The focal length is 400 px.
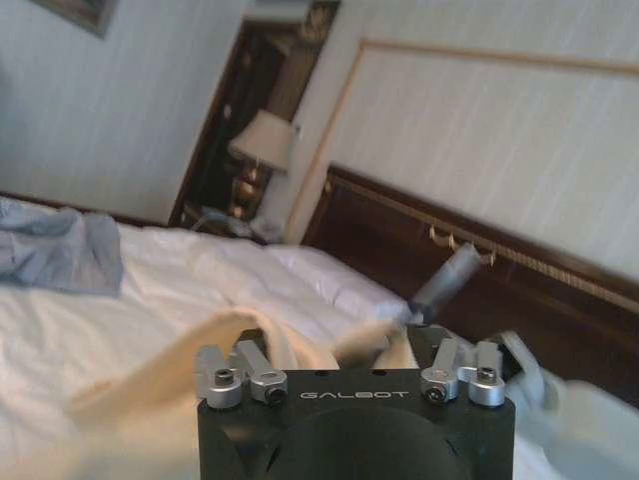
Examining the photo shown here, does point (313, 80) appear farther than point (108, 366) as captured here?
Yes

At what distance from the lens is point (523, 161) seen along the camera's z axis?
5.860ft

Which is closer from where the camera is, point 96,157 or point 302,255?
point 302,255

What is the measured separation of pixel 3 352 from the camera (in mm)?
644

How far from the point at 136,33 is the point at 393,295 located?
2.751m

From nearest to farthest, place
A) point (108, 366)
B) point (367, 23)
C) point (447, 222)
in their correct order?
point (108, 366) → point (447, 222) → point (367, 23)

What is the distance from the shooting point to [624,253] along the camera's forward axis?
1.502 m

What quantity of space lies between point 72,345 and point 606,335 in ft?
5.607

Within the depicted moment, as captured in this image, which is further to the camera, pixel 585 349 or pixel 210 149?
pixel 210 149

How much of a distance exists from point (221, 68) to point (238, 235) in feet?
6.491

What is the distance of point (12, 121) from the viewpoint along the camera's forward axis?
8.829ft

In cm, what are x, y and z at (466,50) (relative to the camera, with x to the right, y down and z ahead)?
(75.9, -101.6, 204.7)

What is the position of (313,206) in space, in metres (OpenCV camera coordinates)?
(-0.056, -0.250, 2.566)

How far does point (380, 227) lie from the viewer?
85.46 inches

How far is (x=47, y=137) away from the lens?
112.44 inches

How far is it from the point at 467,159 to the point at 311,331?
1.275 meters

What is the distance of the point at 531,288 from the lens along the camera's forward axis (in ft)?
5.409

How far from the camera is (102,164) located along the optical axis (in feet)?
10.421

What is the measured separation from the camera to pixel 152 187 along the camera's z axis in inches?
138.49

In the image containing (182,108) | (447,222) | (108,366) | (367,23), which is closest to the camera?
(108,366)

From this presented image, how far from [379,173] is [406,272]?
611mm

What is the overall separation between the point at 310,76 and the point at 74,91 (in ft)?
5.689

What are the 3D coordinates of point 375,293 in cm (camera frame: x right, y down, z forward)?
(26.8, 23.9, 194.6)
